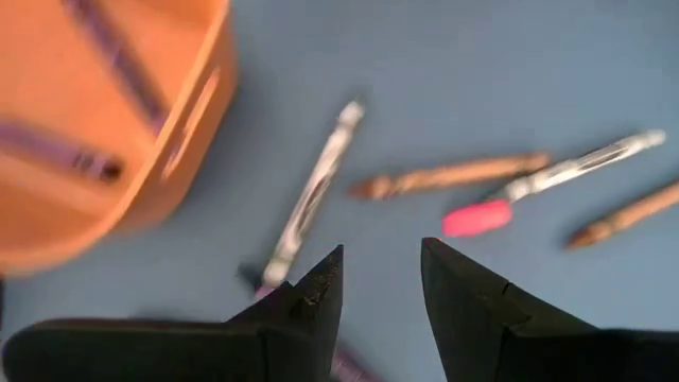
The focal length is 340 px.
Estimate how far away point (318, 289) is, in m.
0.071
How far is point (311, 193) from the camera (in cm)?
14.1
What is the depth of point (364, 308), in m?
0.146
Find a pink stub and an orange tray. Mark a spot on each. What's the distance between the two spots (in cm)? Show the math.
Pink stub: at (482, 218), depth ≈ 14.5 cm
Orange tray: at (62, 94), depth ≈ 13.9 cm
Gap in the image plane ≈ 18.1 cm
Depth gap = 14.5 − 13.9 = 0.6 cm
Total distance = √(gap in the image plane² + depth gap²) = √(18.1² + 0.6²) = 18.1 cm
